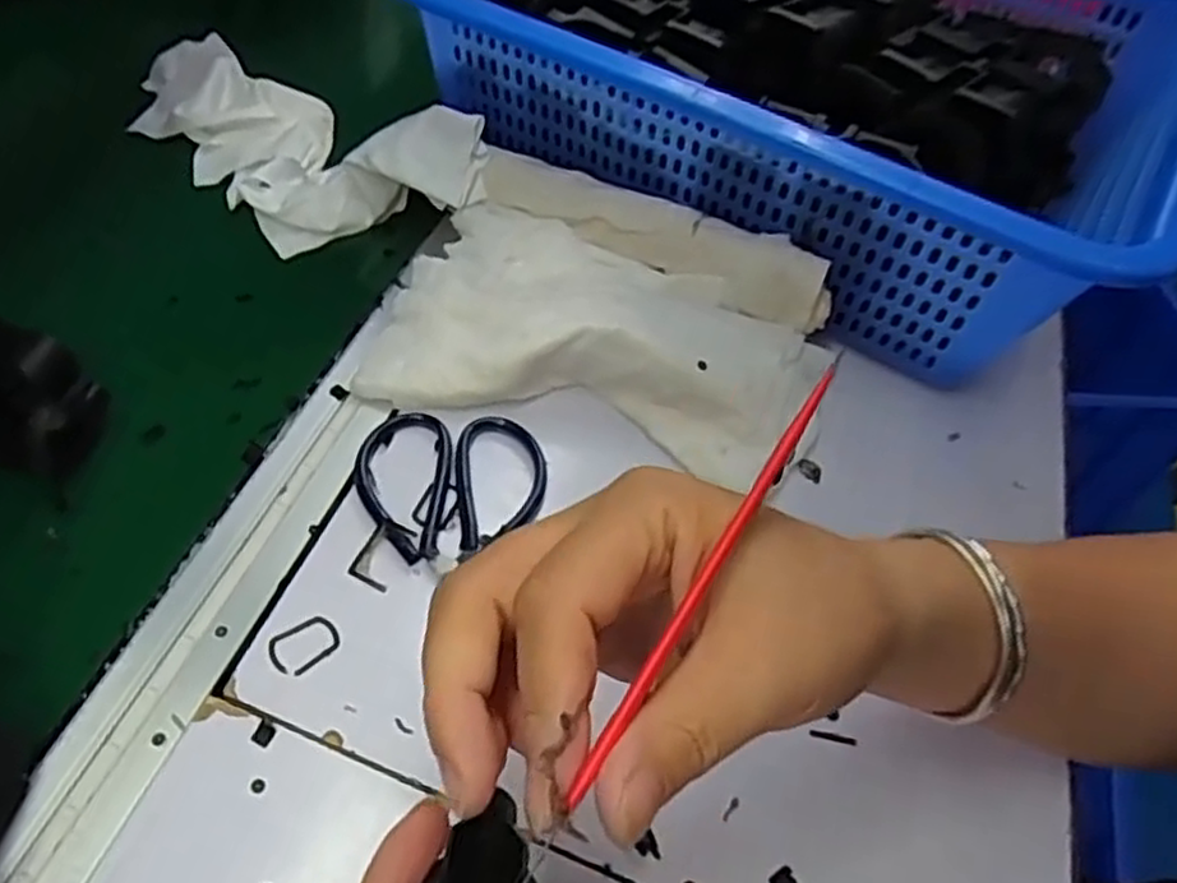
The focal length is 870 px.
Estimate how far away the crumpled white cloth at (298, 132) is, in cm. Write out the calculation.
Opposite edges: (148, 91), (483, 195)
Real size ≈ 20.9 cm
Apparent size = √((483 − 148)² + (195 − 91)²) = 351 px
Depth = focal length × real size ÷ apparent size = 870 × 20.9 ÷ 351 = 51.8 cm
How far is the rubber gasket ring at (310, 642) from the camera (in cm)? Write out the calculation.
Opposite edges: (270, 663), (338, 630)
Real size ≈ 2.9 cm
Apparent size = √((338 − 270)² + (663 − 630)²) = 76 px
Depth = focal length × real size ÷ apparent size = 870 × 2.9 ÷ 76 = 33.2 cm
